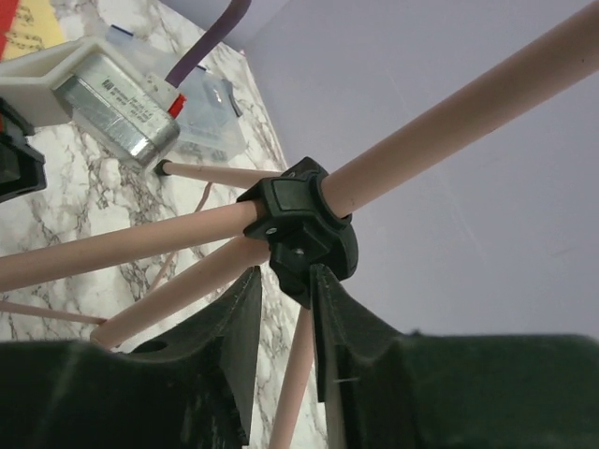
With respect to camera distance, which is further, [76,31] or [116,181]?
[76,31]

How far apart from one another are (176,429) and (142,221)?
0.366 meters

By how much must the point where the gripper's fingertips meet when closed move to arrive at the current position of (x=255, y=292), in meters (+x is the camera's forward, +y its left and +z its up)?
(-0.029, 0.009, -0.002)

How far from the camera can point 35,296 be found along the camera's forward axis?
10.98 inches

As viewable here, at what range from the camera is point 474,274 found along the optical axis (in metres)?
0.499

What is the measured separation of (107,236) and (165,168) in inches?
11.68

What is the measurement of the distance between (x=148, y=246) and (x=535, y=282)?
1.564ft

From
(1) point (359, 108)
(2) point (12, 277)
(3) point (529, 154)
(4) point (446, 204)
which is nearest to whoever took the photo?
(2) point (12, 277)

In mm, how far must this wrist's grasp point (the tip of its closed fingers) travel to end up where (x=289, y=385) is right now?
76

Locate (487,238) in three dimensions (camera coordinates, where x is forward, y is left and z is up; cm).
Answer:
(49.5, -25.1, -1.5)

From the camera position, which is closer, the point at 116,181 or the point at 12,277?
the point at 12,277

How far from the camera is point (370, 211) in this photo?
60.1cm

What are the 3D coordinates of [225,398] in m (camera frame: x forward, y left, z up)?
(0.074, 0.016, -0.035)

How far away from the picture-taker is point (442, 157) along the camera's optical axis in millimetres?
136

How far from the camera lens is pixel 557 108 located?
46.4cm

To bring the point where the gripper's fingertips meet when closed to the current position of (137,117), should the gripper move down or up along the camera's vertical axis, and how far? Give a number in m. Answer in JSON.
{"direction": "up", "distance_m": 0.062}

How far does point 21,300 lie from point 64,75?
21.8 cm

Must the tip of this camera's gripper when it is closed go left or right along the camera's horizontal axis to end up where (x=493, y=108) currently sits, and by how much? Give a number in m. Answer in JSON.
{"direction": "right", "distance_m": 0.070}

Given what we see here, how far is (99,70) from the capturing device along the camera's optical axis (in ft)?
0.444

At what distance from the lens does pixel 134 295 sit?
0.342 m

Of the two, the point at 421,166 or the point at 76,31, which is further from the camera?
the point at 76,31

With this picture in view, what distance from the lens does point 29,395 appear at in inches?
1.19

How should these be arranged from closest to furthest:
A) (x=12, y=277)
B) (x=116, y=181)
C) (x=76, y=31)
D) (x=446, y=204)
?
(x=12, y=277) → (x=116, y=181) → (x=76, y=31) → (x=446, y=204)

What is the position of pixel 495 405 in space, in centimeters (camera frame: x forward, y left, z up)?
(2.9, -1.6, -1.4)

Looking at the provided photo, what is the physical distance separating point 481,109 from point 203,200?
391 mm

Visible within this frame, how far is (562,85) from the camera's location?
114 millimetres

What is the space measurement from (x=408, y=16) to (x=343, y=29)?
0.124 m
